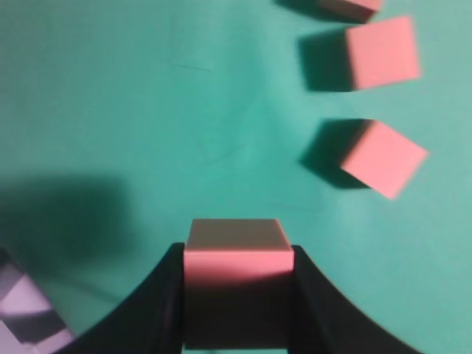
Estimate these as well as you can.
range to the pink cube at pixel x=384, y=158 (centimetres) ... 18.4
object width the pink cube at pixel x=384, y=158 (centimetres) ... 3.1
